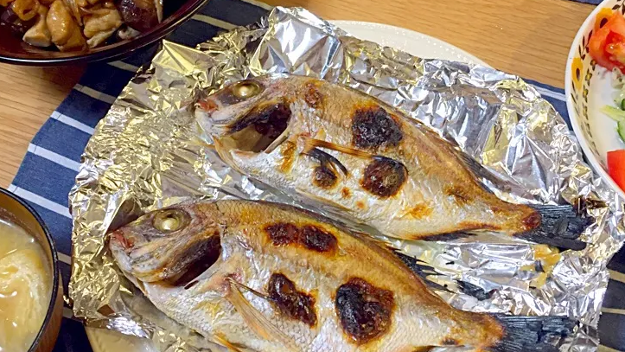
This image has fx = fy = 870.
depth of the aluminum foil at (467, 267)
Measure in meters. 0.467 meters
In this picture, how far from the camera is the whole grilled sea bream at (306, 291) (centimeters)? 43.5 centimeters
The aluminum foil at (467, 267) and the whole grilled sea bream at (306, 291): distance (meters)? 0.093 meters
